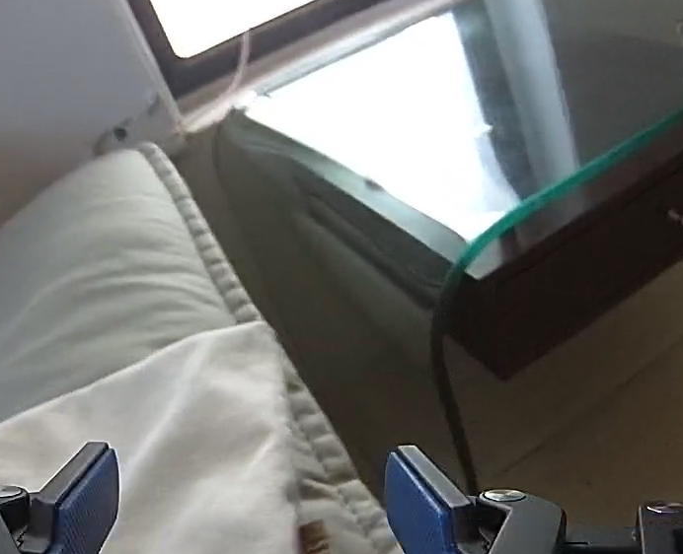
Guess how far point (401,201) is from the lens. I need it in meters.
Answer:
~0.58 meters
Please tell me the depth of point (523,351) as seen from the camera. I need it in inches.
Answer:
~22 inches
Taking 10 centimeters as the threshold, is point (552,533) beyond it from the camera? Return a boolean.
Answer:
false
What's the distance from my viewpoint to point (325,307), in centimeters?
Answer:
~89 centimeters
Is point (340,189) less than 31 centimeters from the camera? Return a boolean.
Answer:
false
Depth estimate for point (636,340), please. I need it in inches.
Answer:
~37 inches
